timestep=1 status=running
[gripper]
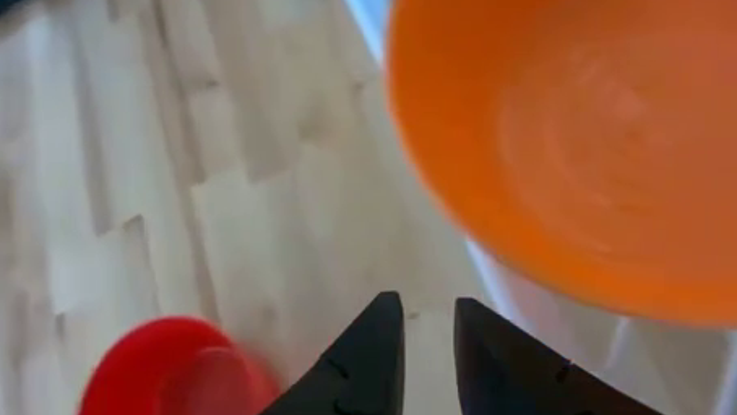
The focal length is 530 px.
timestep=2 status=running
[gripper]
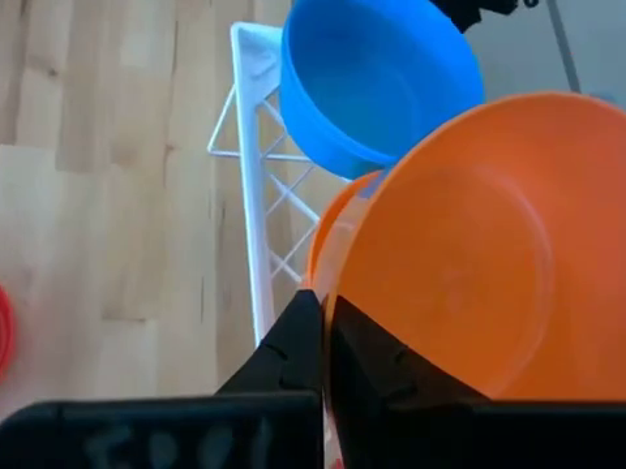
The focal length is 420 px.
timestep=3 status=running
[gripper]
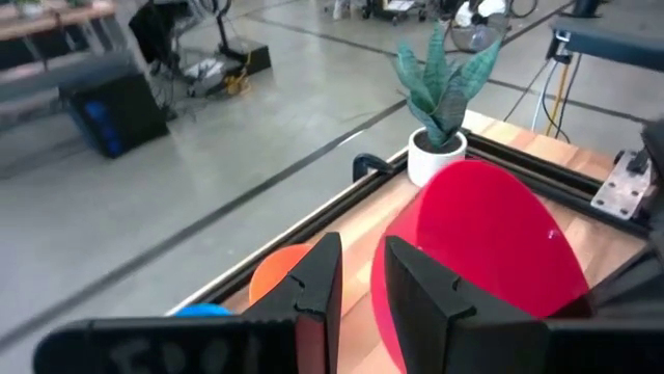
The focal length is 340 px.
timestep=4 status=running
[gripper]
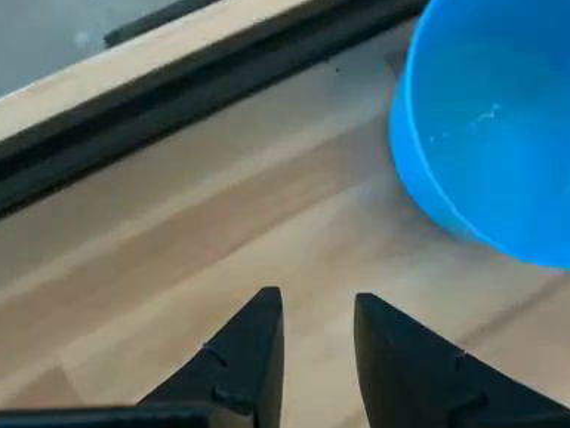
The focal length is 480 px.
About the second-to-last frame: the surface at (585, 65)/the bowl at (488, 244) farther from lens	the surface at (585, 65)
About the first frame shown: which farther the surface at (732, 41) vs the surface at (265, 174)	the surface at (265, 174)
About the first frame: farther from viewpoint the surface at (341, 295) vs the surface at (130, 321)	the surface at (130, 321)
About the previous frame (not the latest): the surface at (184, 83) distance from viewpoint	313.8cm
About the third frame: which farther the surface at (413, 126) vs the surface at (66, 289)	the surface at (413, 126)
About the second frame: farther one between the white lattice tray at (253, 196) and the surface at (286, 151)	the surface at (286, 151)
